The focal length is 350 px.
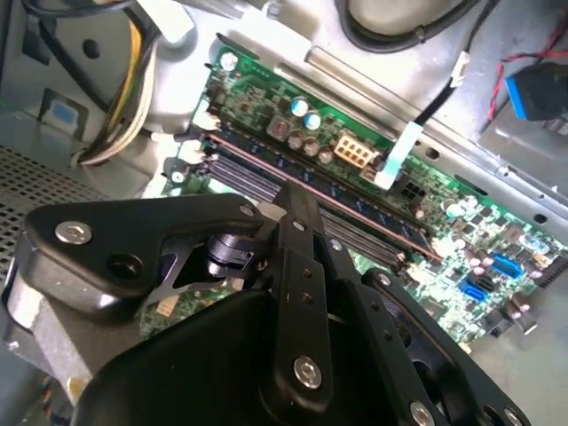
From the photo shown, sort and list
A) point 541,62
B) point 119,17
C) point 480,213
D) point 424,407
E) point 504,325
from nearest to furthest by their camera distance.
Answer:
point 424,407 < point 541,62 < point 119,17 < point 480,213 < point 504,325

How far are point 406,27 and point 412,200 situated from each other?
9.2 cm

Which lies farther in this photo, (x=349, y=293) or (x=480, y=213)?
(x=480, y=213)

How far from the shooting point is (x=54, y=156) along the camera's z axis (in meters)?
0.190

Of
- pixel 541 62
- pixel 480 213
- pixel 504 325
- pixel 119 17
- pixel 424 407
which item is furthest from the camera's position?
pixel 504 325

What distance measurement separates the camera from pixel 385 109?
0.198 meters

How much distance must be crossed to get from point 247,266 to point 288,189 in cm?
4.8

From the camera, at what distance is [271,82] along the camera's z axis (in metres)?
0.185

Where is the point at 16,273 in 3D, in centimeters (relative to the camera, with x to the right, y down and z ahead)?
(-5.1, 1.2, 6.7)

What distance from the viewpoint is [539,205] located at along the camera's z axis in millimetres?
217

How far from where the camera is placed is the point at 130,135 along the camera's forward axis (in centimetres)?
19.6

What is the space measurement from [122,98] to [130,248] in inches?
5.87

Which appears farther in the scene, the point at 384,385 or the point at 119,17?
the point at 119,17

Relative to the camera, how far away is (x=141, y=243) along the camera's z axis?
7.6cm

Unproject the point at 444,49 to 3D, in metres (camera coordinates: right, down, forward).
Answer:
(0.085, -0.086, 0.183)

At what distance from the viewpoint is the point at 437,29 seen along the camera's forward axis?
0.169 meters

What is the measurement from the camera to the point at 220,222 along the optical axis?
0.099 meters

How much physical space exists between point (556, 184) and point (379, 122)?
3.55 inches

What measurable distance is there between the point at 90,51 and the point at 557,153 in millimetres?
234

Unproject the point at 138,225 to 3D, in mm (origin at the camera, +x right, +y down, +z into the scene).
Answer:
(-33, 3, 80)

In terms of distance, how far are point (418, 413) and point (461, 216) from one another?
174 mm

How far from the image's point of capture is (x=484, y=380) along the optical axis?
3.42 inches

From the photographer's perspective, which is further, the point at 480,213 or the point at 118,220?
the point at 480,213
